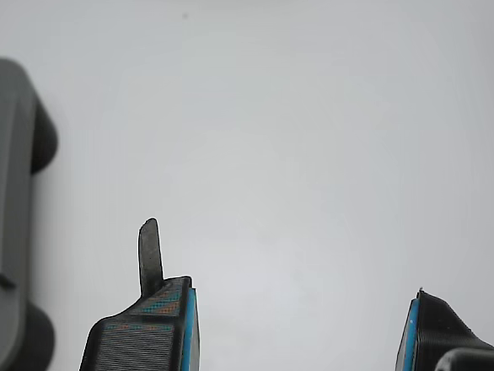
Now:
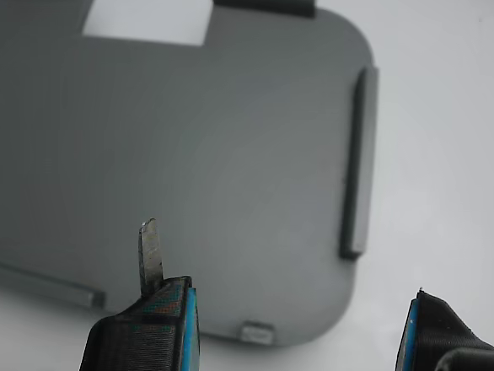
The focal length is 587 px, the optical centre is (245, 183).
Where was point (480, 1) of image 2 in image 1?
[181, 4]
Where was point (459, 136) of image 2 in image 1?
[157, 142]
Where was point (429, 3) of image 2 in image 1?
[124, 26]
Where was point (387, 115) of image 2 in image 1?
[81, 145]
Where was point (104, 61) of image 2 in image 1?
out of view
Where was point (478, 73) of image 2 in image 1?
[176, 75]
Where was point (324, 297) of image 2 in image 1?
out of view
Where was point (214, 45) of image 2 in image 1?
out of view
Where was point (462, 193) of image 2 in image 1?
[166, 198]
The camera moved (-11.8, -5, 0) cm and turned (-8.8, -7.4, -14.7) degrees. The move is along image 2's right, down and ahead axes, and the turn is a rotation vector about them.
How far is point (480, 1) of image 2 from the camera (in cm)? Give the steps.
In image 1: (181, 4)
Lens distortion: too large to triangulate
Depth by eye ≈ 34.4 cm
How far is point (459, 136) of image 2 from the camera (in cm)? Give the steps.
In image 1: (157, 142)
Lens distortion: too large to triangulate
Depth by eye ≈ 31.5 cm
